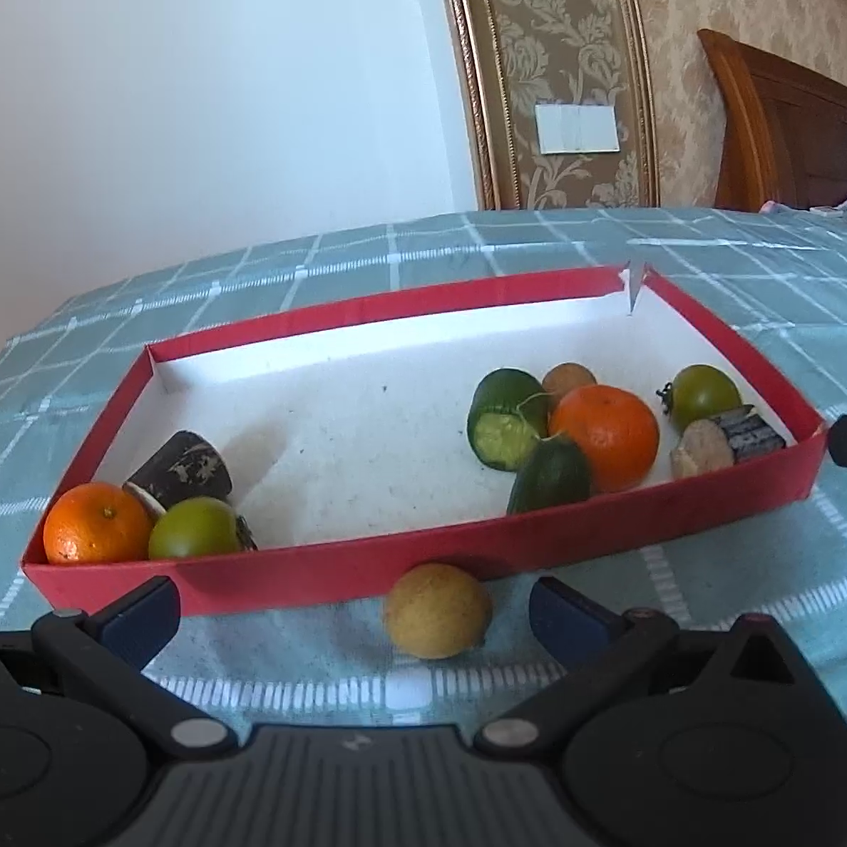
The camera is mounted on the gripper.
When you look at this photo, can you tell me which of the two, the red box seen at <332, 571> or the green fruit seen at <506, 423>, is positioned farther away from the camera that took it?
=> the green fruit
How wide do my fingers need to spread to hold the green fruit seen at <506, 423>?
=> 3.1 cm
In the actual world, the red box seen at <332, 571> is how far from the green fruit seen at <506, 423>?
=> 8.9 cm
